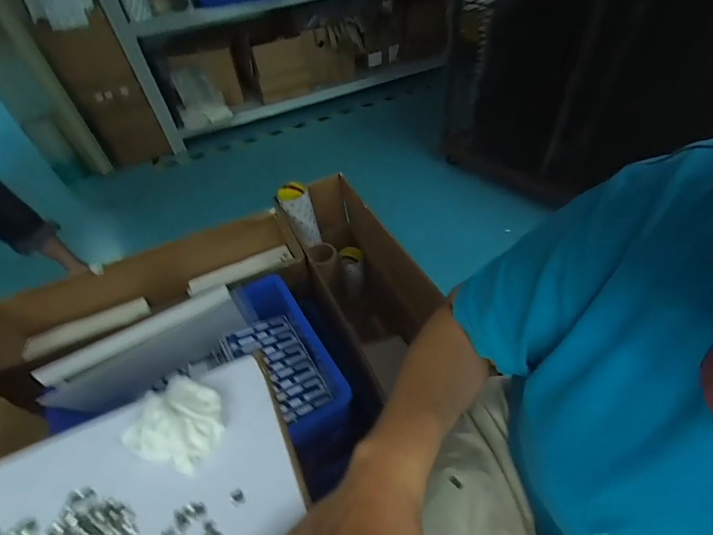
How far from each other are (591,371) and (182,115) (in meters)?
2.306

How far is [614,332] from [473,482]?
0.728ft

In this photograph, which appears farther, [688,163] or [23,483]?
[23,483]

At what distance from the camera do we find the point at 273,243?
43.09 inches

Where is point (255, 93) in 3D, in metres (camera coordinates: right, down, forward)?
(-0.618, -1.061, 2.266)

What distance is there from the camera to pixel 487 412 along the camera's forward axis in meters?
0.443

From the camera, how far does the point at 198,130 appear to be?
6.889ft

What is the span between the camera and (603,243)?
0.689ft

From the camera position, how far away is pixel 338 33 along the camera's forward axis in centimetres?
224.9

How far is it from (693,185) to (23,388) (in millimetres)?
1021

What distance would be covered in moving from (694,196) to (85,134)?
2.295 metres

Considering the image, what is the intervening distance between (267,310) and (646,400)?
720 millimetres

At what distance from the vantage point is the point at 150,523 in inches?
10.25

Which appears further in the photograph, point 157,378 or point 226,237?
point 226,237

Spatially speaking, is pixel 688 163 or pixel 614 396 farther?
pixel 614 396

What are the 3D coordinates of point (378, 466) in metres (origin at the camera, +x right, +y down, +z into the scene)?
(0.014, 0.134, 0.253)

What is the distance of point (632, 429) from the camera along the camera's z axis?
22.3cm

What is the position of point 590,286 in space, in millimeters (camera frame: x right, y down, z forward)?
(140, 11, 225)

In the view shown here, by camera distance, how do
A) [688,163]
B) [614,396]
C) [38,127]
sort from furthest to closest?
[38,127] > [614,396] > [688,163]

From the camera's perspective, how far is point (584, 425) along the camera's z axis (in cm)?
25.1

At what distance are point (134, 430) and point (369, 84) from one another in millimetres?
2736

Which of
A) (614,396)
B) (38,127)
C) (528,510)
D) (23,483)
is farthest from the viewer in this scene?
(38,127)

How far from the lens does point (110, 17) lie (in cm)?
161.8
